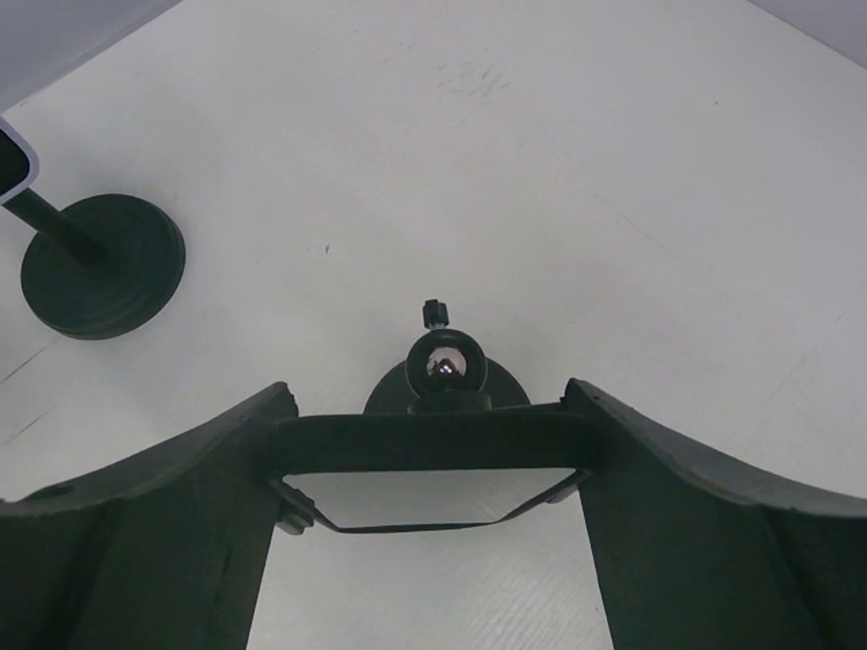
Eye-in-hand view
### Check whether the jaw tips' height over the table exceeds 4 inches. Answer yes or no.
Yes

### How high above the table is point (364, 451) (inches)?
Its height is 9.1 inches.

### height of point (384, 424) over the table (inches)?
It's 9.1 inches up.

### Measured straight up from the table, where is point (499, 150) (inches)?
It's 0.0 inches up.

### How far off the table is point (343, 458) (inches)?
Its height is 9.1 inches.

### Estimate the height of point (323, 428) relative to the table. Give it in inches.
Its height is 9.1 inches.

